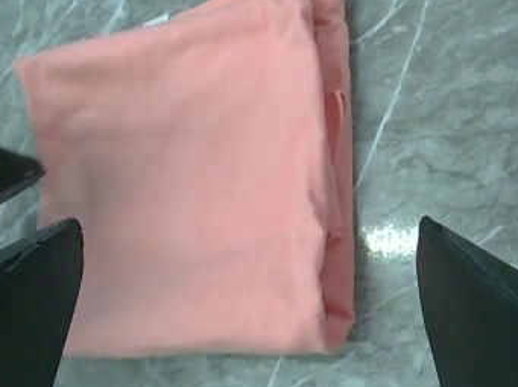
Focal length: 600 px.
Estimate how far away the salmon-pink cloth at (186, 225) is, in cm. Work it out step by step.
Real size: about 21.8 cm
Opposite edges: (180, 14), (191, 351)
Size in the image = sqrt((191 - 180)^2 + (351 - 14)^2) = 337 px
Depth = focal length * real size / size in the image = 600 * 21.8 / 337 = 38.8 cm
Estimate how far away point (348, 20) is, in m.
0.38
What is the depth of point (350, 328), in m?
0.33
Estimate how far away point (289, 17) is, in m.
0.36
